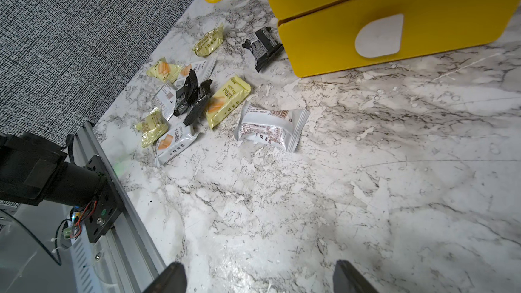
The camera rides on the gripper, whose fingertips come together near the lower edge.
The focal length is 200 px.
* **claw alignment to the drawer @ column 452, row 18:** right 6.4 inches / up 4.4 inches
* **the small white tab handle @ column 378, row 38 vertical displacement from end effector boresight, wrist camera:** up 3.9 inches
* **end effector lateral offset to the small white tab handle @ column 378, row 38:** right 4.4 inches
